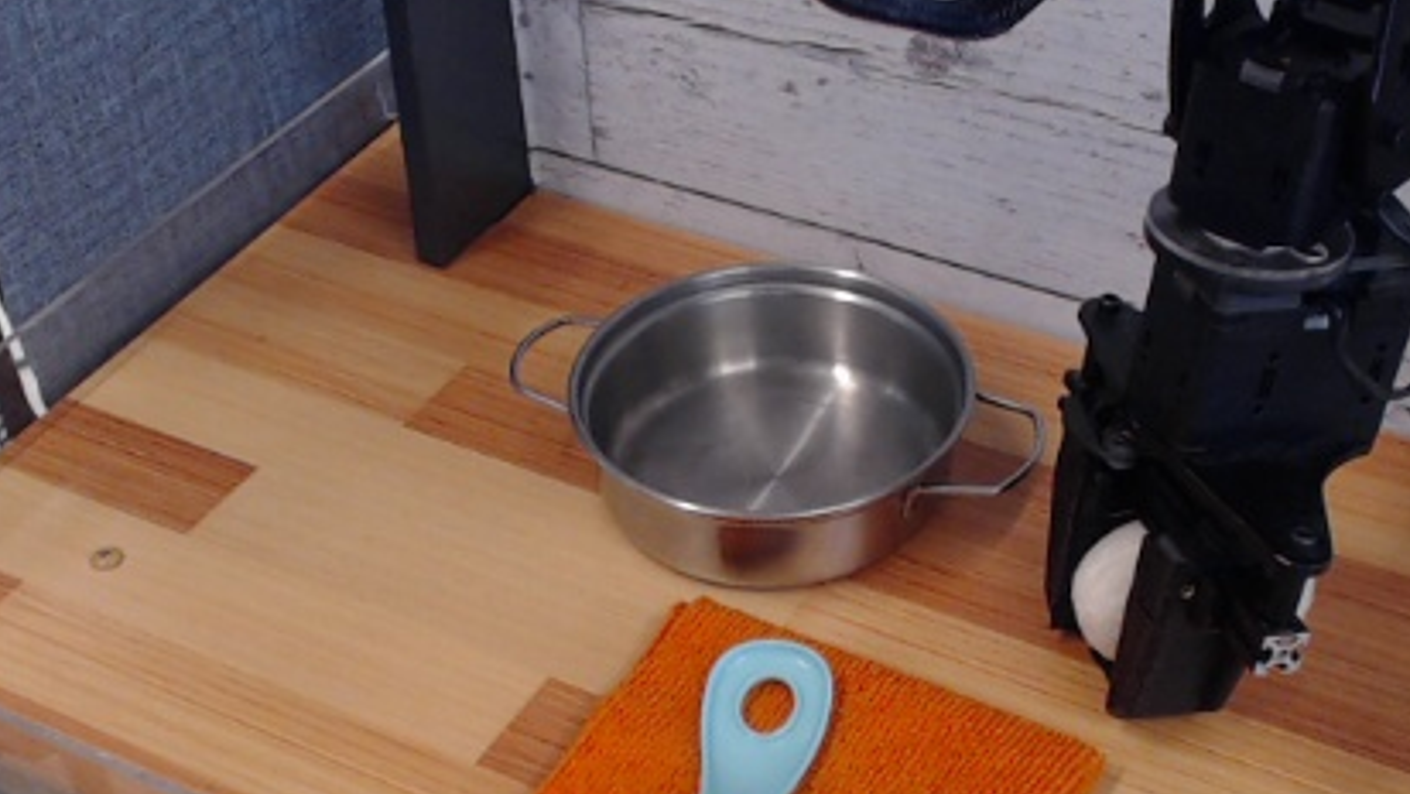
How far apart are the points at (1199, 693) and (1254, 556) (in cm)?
4.4
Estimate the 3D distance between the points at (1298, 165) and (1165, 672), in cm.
10.9
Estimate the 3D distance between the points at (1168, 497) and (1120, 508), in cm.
2.3
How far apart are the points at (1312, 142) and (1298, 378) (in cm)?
5.3
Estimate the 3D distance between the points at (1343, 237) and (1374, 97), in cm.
3.6
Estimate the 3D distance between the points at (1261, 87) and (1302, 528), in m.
0.083
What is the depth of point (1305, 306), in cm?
40.1
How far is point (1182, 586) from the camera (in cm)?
41.7
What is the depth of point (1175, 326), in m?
0.411
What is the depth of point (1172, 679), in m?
0.446
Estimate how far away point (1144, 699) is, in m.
0.441
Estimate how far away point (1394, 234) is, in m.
0.407
